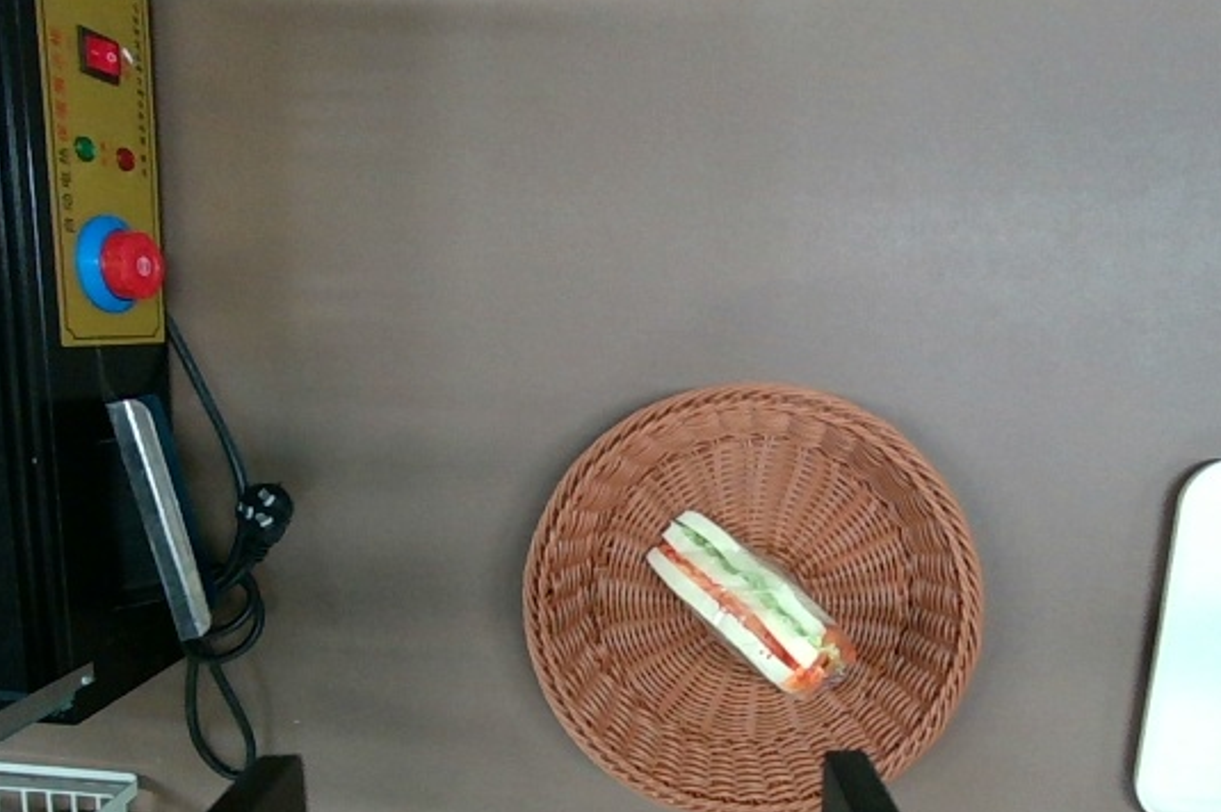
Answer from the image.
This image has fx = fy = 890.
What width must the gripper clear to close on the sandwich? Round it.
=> 2 inches
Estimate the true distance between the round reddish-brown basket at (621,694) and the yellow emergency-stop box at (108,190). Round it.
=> 18 inches
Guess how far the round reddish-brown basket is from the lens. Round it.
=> 24 inches
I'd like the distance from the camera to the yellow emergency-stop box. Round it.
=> 21 inches
